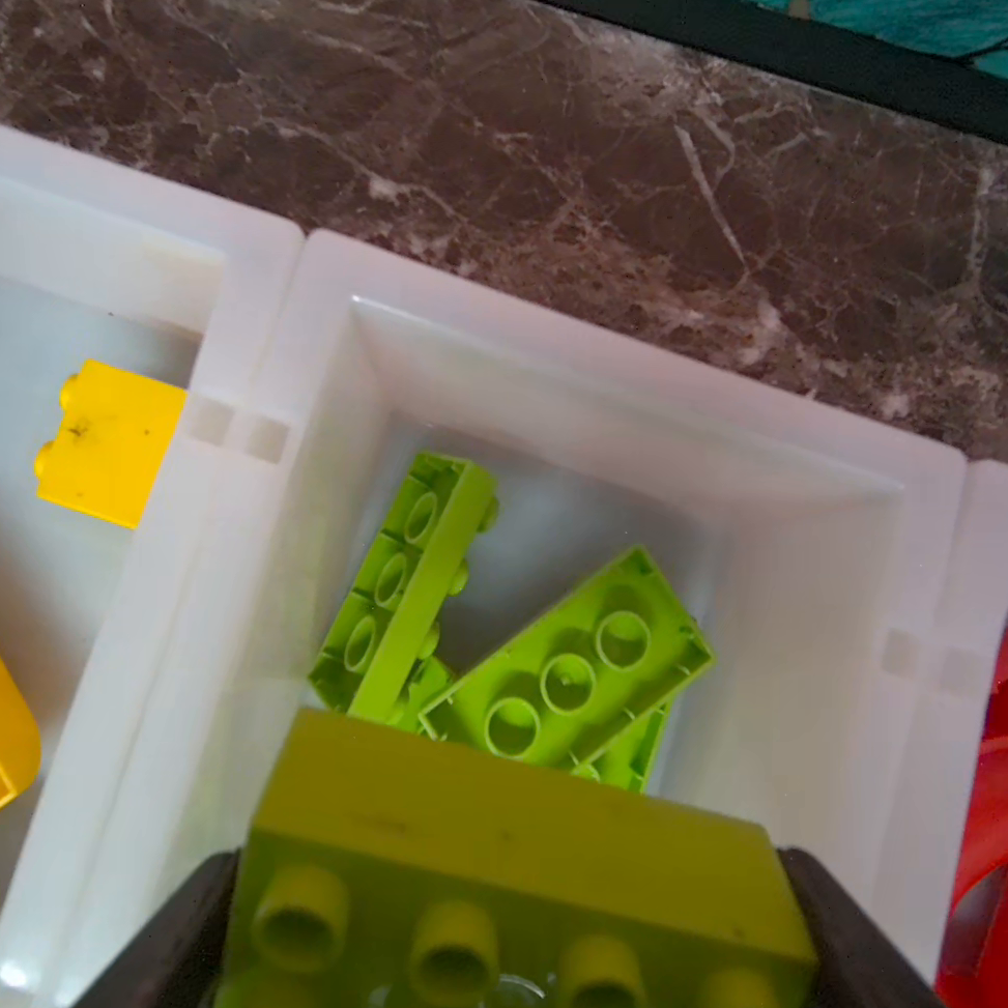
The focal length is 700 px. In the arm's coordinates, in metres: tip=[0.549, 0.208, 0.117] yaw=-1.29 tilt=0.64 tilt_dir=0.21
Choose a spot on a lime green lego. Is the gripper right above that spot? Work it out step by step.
Lime green lego: pixel (514, 848)
Spot straight below the gripper: (502, 883)
Error right in the picture ≈ 0.000 m
Error up in the picture ≈ 0.011 m
Picture right, in the arm's axes = (cos(yaw), sin(yaw)) = (cos(-1.29), sin(-1.29)) = (0.277, -0.961)
Picture up, in the arm's axes = (-sin(yaw), cos(yaw)) = (0.961, 0.277)
Move = error right × picture right + error up × picture up = 0.000 × (0.277, -0.961) + 0.011 × (0.961, 0.277) = (0.011, 0.003) m
Goal = tip + move = (0.549, 0.208) + (0.011, 0.003) = (0.560, 0.211) m
Length of the move = √(0.011² + 0.003²) = 0.011 m
Lined up (within 0.02 m)? 0.011 < 0.02, so yes
